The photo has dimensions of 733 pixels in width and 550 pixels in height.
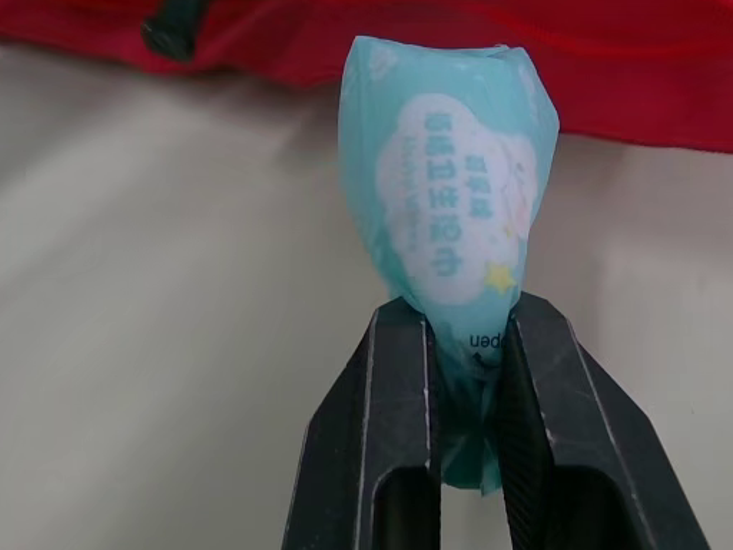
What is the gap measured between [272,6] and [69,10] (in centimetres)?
8.9

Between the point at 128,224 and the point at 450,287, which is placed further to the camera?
the point at 128,224

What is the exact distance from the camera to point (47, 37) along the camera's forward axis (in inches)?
8.79

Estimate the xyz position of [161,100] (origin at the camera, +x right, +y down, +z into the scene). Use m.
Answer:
(-0.077, -0.065, 0.212)

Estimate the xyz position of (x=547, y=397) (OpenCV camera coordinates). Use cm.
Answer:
(2.1, 1.4, 6.3)

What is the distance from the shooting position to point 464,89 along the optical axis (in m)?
0.088

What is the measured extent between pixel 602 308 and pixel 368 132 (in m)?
0.097

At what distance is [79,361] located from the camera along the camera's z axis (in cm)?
15.4

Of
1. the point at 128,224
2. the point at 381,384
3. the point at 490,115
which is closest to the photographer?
the point at 381,384

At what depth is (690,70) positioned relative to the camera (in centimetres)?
14.2

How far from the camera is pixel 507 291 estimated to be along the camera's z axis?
0.076 meters

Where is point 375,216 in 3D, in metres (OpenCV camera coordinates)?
(0.001, -0.009, 0.084)

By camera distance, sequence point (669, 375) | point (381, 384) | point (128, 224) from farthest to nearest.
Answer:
point (128, 224)
point (669, 375)
point (381, 384)

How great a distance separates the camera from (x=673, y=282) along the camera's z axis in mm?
156

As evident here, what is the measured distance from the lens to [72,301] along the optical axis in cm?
16.6

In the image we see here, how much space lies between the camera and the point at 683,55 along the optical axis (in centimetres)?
14.0

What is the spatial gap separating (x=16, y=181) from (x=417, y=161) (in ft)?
0.560

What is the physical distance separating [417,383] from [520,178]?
0.040m

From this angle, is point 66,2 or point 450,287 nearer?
point 450,287

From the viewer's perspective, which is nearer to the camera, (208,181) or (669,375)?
(669,375)

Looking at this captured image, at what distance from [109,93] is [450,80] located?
0.173 metres

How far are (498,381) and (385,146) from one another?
0.038 metres

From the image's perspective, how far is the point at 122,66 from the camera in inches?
8.83
